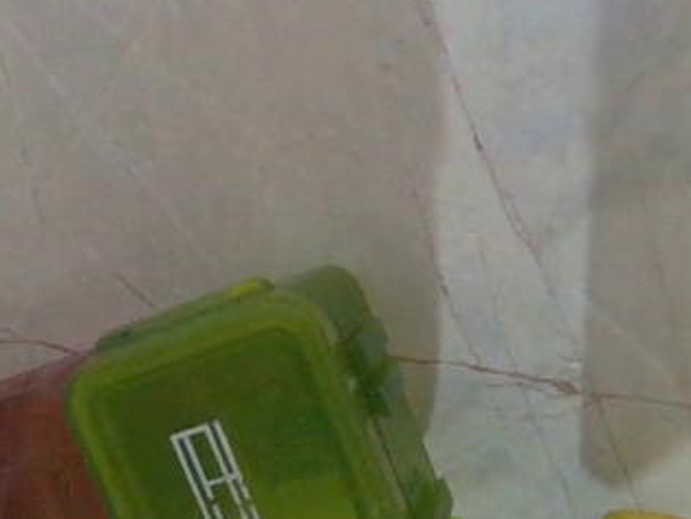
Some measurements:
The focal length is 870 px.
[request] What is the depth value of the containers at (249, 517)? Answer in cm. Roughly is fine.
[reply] 8
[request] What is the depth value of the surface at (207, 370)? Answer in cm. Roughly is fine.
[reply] 8
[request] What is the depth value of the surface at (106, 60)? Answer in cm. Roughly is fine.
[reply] 10
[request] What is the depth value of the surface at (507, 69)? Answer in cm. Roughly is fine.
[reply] 9
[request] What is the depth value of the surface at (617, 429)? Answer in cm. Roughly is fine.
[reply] 10
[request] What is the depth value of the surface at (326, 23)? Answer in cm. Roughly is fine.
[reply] 10
